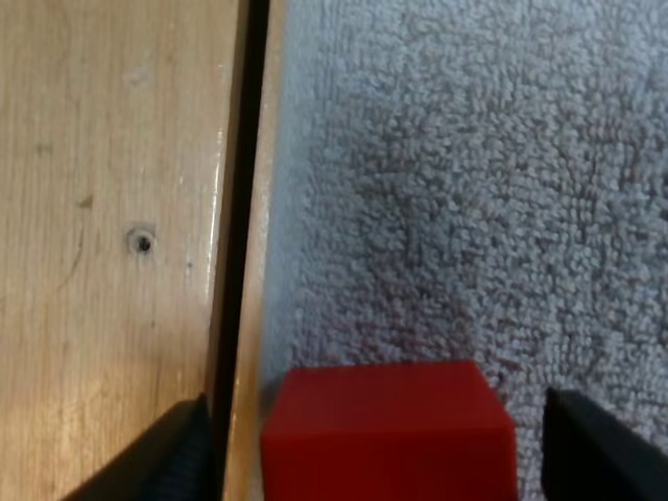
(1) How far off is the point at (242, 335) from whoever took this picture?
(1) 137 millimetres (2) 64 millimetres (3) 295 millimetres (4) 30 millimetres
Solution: (1) 137 millimetres
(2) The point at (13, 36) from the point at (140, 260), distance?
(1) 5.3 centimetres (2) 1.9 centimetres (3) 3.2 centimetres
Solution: (1) 5.3 centimetres
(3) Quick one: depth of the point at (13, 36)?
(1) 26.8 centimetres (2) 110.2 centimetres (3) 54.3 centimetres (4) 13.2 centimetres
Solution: (4) 13.2 centimetres
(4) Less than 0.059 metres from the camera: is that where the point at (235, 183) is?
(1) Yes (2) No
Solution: (2) No
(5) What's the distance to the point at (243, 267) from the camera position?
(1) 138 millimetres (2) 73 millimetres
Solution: (1) 138 millimetres
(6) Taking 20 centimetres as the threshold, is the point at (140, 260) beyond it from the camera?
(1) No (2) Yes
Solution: (1) No
